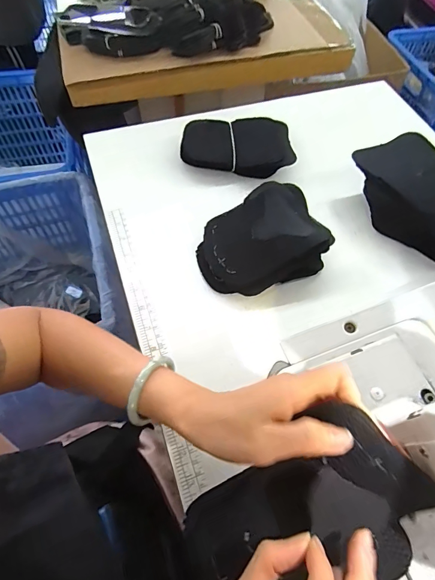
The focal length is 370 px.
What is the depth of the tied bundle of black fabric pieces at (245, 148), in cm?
52.3
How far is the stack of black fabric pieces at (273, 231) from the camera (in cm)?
43.1
